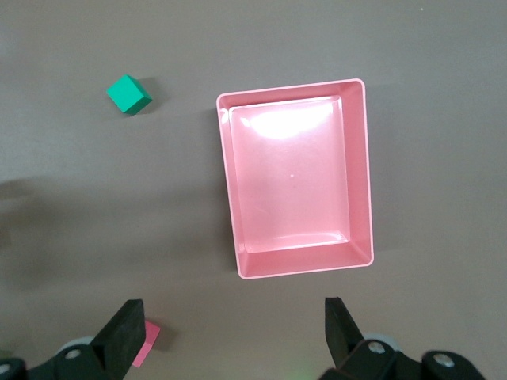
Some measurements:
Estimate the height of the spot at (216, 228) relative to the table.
It's 0.0in up.
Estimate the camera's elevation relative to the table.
It's 24.0in up.
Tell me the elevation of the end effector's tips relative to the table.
The drop is 18.0in.
